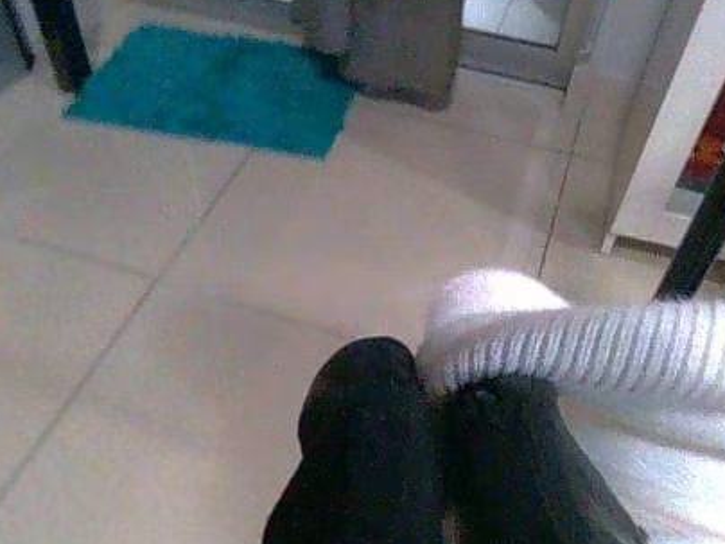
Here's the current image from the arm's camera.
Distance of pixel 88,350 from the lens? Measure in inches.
37.4 inches.
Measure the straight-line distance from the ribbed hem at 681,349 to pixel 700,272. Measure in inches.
17.3 inches.
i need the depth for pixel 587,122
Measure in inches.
49.7 inches.
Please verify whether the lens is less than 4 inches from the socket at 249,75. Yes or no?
Socket not visible.
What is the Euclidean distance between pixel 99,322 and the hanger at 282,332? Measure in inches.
No hanger in view.
